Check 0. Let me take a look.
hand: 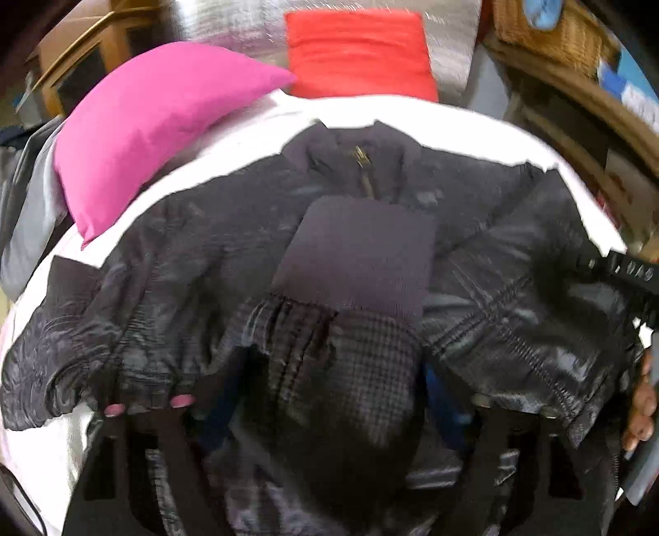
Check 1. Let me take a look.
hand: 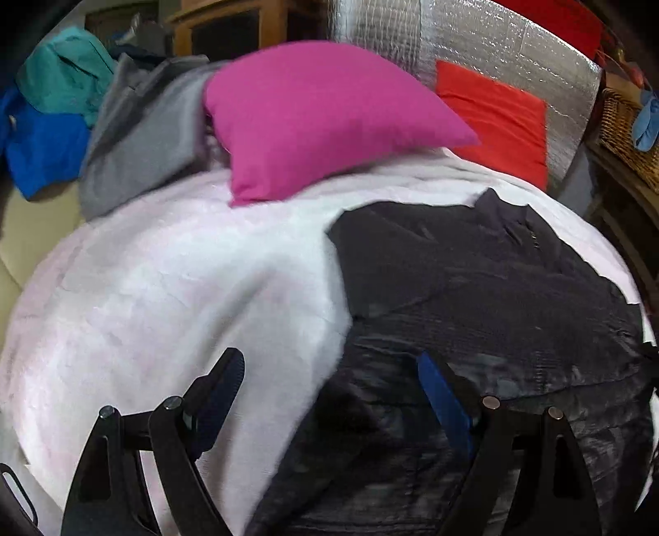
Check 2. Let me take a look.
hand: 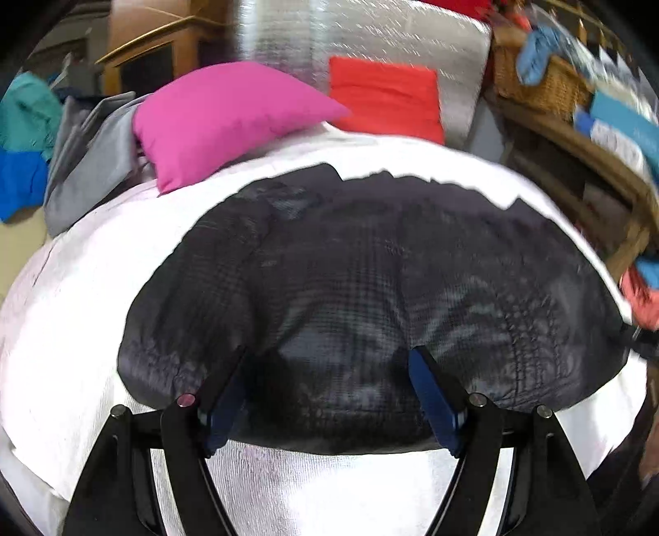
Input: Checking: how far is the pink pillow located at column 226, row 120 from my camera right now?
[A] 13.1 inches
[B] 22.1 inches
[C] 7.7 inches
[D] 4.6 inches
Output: A
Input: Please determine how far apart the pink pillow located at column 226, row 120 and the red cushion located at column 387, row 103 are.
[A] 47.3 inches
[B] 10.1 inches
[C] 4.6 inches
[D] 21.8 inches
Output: D
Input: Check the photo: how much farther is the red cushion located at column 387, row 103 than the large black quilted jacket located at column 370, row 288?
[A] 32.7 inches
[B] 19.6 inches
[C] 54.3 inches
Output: B
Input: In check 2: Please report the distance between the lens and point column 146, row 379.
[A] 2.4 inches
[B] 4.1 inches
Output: B
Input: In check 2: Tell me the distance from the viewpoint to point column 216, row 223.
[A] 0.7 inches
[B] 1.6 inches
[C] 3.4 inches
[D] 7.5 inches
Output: D
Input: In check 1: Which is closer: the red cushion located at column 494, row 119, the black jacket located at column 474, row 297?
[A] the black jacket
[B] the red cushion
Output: A
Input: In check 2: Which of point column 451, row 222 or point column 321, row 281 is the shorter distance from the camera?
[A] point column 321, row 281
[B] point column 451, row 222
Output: A
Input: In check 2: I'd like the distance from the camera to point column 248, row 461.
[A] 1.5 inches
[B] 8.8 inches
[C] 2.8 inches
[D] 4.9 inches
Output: D
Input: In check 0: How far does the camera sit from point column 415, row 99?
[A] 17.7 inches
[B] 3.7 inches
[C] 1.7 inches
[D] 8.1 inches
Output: A
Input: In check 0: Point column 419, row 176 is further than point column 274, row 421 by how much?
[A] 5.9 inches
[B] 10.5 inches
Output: A
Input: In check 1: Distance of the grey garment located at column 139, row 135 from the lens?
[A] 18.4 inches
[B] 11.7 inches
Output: B
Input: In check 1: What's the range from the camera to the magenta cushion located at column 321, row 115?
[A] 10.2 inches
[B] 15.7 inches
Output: A
